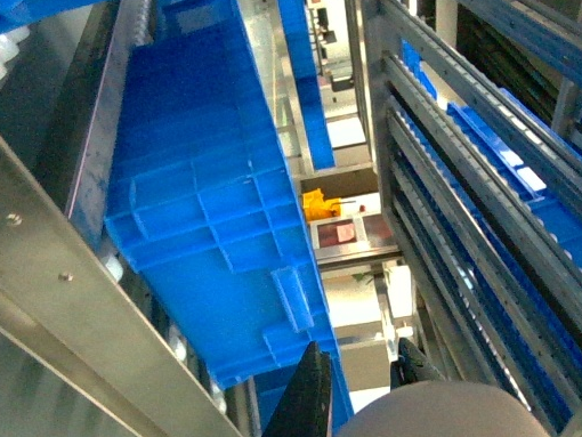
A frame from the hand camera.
Please report the distance between the lens and pixel (x=305, y=403).
Around 0.081m

Given 0.04m, is pixel (x=457, y=430) nearer the camera than that? (yes/no)
No

Between pixel (x=523, y=312) and pixel (x=369, y=434), which is further from where the shot was taken?
Pixel (x=523, y=312)

In this image, is pixel (x=122, y=228) over 0.3m away from the camera? (yes/no)
Yes

Out of pixel (x=177, y=130) and pixel (x=0, y=154), which is closer in?
Pixel (x=0, y=154)

What distance separates pixel (x=457, y=430) from pixel (x=305, y=403)?
Around 0.027m

